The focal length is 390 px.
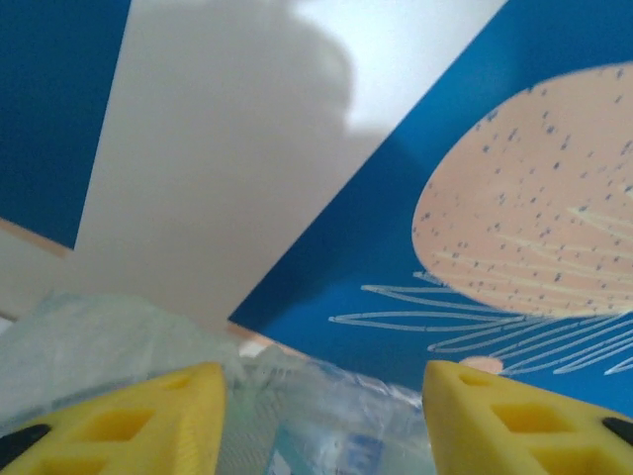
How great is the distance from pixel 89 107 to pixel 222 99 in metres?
0.071

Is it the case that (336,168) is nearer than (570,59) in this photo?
No

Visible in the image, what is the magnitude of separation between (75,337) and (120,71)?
12.6 cm

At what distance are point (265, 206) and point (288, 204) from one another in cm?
1.4

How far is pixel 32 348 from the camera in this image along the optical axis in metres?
0.102

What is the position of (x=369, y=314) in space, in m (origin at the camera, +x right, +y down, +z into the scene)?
(0.038, 0.056, 0.281)

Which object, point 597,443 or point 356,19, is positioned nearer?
point 597,443

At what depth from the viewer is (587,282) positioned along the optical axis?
0.752 ft

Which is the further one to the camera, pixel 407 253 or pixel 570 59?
pixel 407 253

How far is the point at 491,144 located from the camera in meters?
0.178

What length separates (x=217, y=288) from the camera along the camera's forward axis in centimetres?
28.6

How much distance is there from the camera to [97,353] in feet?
0.358

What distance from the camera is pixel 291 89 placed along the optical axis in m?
0.172

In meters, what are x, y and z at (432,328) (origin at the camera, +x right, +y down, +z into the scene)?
(0.084, 0.066, 0.282)

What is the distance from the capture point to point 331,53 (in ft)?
0.524

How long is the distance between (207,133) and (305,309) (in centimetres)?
14.8

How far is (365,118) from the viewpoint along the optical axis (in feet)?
0.582
